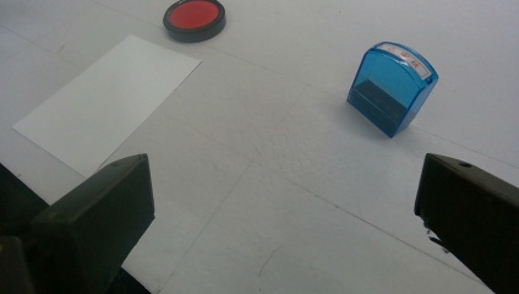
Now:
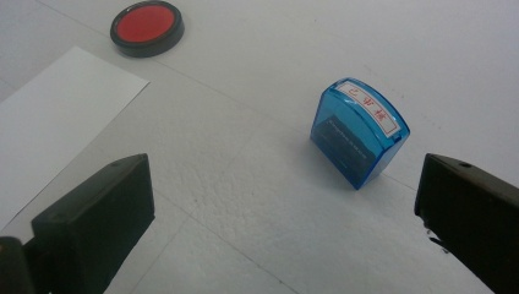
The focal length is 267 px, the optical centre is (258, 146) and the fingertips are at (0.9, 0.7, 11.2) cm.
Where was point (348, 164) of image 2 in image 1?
[382, 116]
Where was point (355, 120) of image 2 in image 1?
[394, 70]
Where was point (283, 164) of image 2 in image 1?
[326, 121]
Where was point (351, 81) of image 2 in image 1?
[388, 43]
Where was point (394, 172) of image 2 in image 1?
[421, 124]
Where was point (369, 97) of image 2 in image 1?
[404, 52]
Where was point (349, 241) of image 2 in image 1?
[389, 175]
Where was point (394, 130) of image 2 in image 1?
[427, 75]
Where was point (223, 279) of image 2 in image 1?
[288, 207]
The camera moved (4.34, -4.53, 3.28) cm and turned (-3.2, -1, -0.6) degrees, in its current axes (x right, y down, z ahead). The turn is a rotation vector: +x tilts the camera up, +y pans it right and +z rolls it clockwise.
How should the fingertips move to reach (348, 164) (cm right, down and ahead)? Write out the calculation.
Match in image 1: (382, 116)
Lens distortion: small
Without the rotation = (382, 116) rotated by (3.2, 1, 0.6) degrees = (389, 102)
Parallax in y = 102 - 164 = -62 px
Pixels from centre = 102 - 146 = -44 px
Depth = (focal length × move down - pixels from centre × move ahead) / parallax = (267 × (-4.53) - (-44) × 3.28) / (-62) = (-1209.51 - (-144.32)) / (-62) = -1065.19 / (-62) = 17.2 cm
Right of the camera = (x - centre x) × depth / focal length = (348 - 258) × 17.2 / 267 = 5.8 cm
Down from the camera = (y - centre y) × depth / focal length = (164 - 146) × 17.2 / 267 = 1.2 cm
From the fingertips = (right, down, depth) - fingertips = (5.8, 1.2, 17.2) - (0.9, 0.7, 11.2) = (4.9, 0.5, 6.0) cm
Would the fingertips close on that exact spot? no
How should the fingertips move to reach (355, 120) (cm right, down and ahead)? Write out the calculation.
Match in image 1: (394, 70)
Lens distortion: small
Without the rotation = (394, 70) rotated by (3.2, 1, 0.6) degrees = (403, 54)
Parallax in y = 54 - 120 = -66 px
Pixels from centre = 54 - 146 = -92 px
Depth = (focal length × move down - pixels from centre × move ahead) / parallax = (267 × (-4.53) - (-92) × 3.28) / (-66) = (-1209.51 - (-301.76)) / (-66) = -907.75 / (-66) = 13.8 cm
Right of the camera = (x - centre x) × depth / focal length = (355 - 258) × 13.8 / 267 = 5.0 cm
Down from the camera = (y - centre y) × depth / focal length = (120 - 146) × 13.8 / 267 = -1.3 cm
From the fingertips = (right, down, depth) - fingertips = (5.0, -1.3, 13.8) - (0.9, 0.7, 11.2) = (4.1, -2.0, 2.6) cm
Would the fingertips close on that exact spot? no
